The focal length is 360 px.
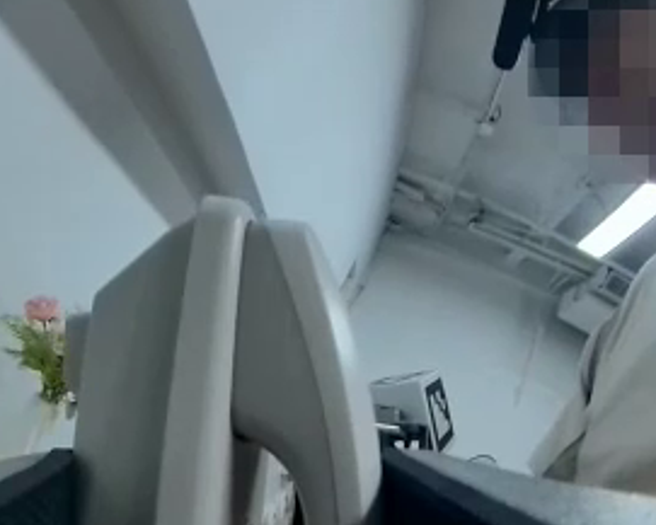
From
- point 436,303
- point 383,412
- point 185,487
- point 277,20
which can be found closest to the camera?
point 185,487

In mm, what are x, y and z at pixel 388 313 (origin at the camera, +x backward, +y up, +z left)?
(-3251, -443, -537)

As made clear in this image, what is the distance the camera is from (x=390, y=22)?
1.249 m

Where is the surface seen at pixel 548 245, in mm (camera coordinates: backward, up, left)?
(-2964, 148, -1840)

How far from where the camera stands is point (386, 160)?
86.79 inches

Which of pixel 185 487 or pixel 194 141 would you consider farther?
pixel 194 141

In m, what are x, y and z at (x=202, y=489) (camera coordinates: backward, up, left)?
(-0.074, -0.054, 0.028)

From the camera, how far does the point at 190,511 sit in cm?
7.0

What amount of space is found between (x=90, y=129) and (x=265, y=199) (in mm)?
422

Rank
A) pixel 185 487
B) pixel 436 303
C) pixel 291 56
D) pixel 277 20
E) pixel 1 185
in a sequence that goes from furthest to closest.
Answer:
pixel 436 303 → pixel 291 56 → pixel 277 20 → pixel 1 185 → pixel 185 487

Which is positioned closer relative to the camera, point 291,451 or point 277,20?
point 291,451

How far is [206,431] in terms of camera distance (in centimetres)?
8.0

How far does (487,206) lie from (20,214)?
2941 millimetres

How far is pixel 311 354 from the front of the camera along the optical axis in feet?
0.294

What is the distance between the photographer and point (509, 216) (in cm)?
283.7

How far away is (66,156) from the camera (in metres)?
0.469

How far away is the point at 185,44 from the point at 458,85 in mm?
2017

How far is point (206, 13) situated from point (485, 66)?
6.377 feet

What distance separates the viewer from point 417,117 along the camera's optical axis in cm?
241.3

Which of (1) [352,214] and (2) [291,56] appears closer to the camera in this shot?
(2) [291,56]

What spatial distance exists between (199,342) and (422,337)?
10.759ft

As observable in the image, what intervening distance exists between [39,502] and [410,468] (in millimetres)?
99

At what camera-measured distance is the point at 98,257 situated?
24.13 inches
